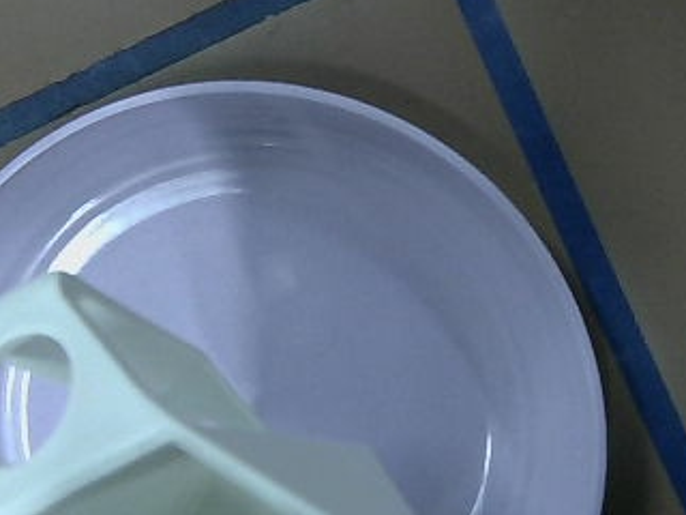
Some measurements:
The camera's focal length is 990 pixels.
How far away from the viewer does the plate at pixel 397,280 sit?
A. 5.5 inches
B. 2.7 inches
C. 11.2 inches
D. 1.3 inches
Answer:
C. 11.2 inches
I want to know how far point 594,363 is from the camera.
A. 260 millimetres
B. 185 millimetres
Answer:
A. 260 millimetres
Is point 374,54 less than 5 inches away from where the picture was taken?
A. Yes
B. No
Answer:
B. No
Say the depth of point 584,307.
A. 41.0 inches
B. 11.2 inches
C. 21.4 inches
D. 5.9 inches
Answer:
B. 11.2 inches
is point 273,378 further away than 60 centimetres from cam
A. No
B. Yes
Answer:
A. No
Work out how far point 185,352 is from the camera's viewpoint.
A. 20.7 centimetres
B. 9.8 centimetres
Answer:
A. 20.7 centimetres
